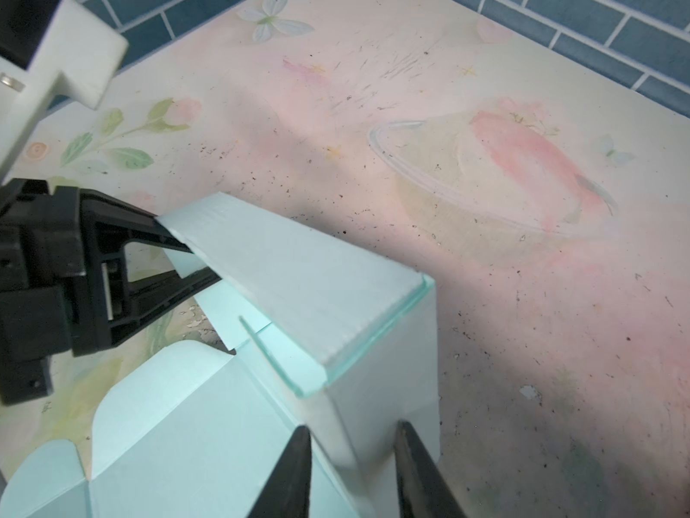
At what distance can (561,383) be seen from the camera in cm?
23.6

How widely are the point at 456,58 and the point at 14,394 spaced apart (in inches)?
20.09

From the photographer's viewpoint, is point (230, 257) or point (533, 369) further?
point (533, 369)

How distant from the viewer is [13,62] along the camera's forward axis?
10.8 centimetres

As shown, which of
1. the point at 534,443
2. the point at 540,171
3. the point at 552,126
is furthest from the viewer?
the point at 552,126

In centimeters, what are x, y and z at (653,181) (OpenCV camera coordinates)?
(34.4, -8.1, 32.4)

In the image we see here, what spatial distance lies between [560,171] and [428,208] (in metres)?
0.16

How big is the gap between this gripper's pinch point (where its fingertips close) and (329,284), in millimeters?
48

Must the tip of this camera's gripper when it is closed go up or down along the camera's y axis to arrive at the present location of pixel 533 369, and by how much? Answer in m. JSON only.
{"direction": "down", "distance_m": 0.033}

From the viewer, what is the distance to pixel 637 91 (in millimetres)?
411

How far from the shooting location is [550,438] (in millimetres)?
220

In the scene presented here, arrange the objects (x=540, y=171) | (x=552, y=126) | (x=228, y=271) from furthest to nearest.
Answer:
(x=552, y=126)
(x=540, y=171)
(x=228, y=271)

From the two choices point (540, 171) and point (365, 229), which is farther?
point (540, 171)

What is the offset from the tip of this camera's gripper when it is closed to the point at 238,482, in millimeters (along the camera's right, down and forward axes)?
(-74, 90, 104)

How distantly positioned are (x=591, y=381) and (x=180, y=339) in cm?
34.8

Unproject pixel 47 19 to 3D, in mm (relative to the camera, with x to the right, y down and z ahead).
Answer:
(-107, -81, 111)

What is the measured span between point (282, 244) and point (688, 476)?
13.33 inches

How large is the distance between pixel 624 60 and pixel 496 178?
0.930 feet

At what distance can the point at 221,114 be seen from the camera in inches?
14.33

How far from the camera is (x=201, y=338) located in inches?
9.87

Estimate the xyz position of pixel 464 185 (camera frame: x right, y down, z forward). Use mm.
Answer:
(130, -74, 320)

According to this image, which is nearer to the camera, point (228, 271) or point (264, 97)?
point (228, 271)

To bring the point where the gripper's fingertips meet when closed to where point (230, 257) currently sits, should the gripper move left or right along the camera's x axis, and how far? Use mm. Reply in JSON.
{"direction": "left", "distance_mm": 41}

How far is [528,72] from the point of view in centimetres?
39.8

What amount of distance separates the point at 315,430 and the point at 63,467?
0.26 meters

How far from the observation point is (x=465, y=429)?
22.2cm

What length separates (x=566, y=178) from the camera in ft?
1.07
